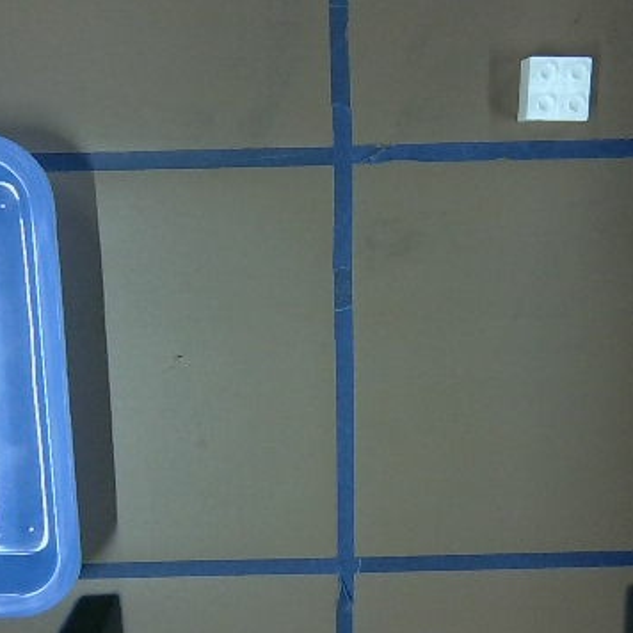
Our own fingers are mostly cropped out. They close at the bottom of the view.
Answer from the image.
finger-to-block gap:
333 mm
